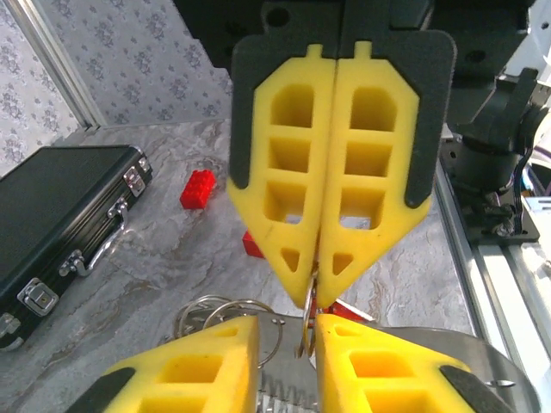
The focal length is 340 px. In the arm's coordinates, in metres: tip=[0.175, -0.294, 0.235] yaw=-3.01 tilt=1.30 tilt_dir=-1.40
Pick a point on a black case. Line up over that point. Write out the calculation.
Black case: pixel (65, 200)
Where the gripper would land: below the picture
Error right in the picture ≈ -0.304 m
Error up in the picture ≈ 0.280 m
Picture right, in the arm's axes = (cos(yaw), sin(yaw)) = (cos(-3.01), sin(-3.01)) = (-0.991, -0.131)
Picture up, in the arm's axes = (-sin(yaw), cos(yaw)) = (0.131, -0.991)
Move = error right * picture right + error up * picture up = -0.304 * (-0.991, -0.131) + 0.280 * (0.131, -0.991) = (0.338, -0.238) m
New position = tip + move = (0.175, -0.294) + (0.338, -0.238) = (0.513, -0.532) m
Distance to move = sqrt(0.338^2 + (-0.238)^2) = 0.413 m
Lined up before moving (within 0.02 m)? 0.413 >= 0.02, so no
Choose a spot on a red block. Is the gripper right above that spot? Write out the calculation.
Red block: pixel (195, 194)
Where the gripper would land: below the picture
Error right in the picture ≈ -0.155 m
Error up in the picture ≈ 0.320 m
Picture right, in the arm's axes = (cos(yaw), sin(yaw)) = (cos(-3.01), sin(-3.01)) = (-0.991, -0.131)
Picture up, in the arm's axes = (-sin(yaw), cos(yaw)) = (0.131, -0.991)
Move = error right * picture right + error up * picture up = -0.155 * (-0.991, -0.131) + 0.320 * (0.131, -0.991) = (0.196, -0.297) m
New position = tip + move = (0.175, -0.294) + (0.196, -0.297) = (0.371, -0.591) m
Distance to move = sqrt(0.196^2 + (-0.297)^2) = 0.356 m
Lined up (within 0.02 m)? 0.356 >= 0.02, so no
